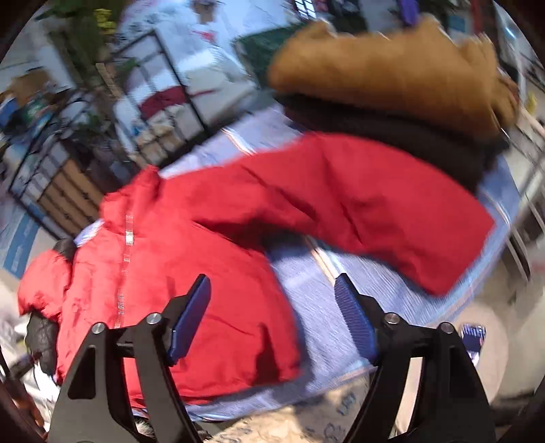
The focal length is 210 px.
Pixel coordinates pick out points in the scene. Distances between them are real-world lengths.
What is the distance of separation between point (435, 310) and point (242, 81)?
175.0 cm

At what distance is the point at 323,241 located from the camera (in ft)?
0.907

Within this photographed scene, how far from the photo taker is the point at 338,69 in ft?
0.752

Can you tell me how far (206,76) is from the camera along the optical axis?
1.436 m

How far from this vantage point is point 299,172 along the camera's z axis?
8.64 inches

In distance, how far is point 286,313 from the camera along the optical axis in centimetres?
20.6

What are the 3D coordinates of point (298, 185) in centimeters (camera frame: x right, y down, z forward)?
(2.9, -3.7, 21.9)

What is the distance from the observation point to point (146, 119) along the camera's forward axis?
1.369 metres

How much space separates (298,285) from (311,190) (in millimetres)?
119

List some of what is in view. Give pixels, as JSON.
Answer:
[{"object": "phone", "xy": [472, 337]}, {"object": "dark garment", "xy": [391, 126]}]

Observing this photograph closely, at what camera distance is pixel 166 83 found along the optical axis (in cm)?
137.5

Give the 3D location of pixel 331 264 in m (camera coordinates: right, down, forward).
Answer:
(0.076, 0.055, 0.254)

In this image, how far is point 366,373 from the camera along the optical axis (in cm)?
16.6

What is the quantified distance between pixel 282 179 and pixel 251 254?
0.103 m

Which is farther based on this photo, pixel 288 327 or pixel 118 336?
pixel 288 327

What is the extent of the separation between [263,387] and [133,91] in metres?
2.186

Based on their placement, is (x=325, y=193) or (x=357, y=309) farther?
(x=325, y=193)

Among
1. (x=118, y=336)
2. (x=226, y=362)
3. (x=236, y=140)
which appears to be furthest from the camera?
(x=236, y=140)
